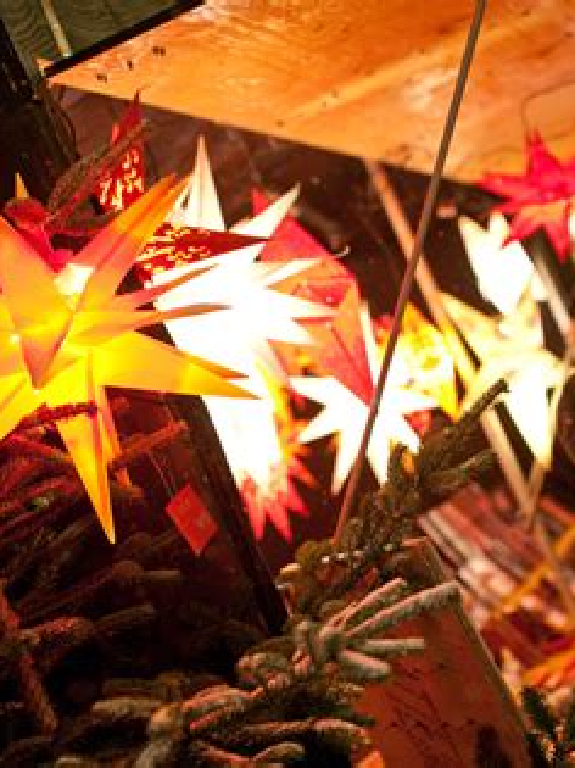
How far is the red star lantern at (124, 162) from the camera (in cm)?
275.7
